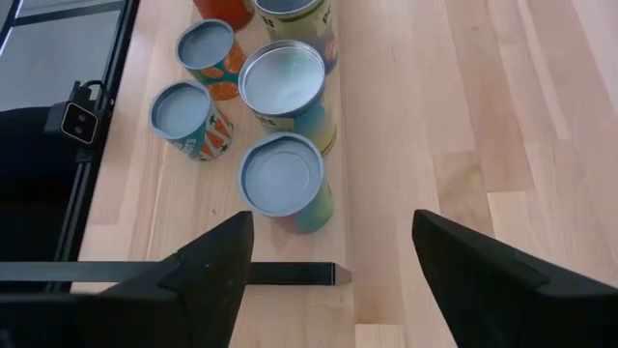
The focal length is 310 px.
Q1. Of the surface at [115, 198] and the surface at [510, 130], which sits deeper in the scene? Return JSON.
A1. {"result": "surface at [115, 198]"}

Q2. quick q: the surface at [89, 304] farther from cam than the surface at [333, 298]? Return JSON.
A2. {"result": false}

Q3. What's the length of the vector from the surface at [293, 247] to the surface at [115, 198]? (Unit: millimeters) Return JSON.
A3. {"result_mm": 260}

Q4. Tell me the distance from the camera to the surface at [293, 247]. (Unit: millimeters) Return JSON.
A4. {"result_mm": 289}

Q5. Roughly how far is the surface at [84, 202] from the surface at [510, 130] in the actual scene? (Unit: millimeters) Return JSON.
A5. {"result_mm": 524}

Q6. What's the camera depth reading for the surface at [48, 125]? (Unit: millimeters) Return JSON.
A6. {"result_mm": 379}

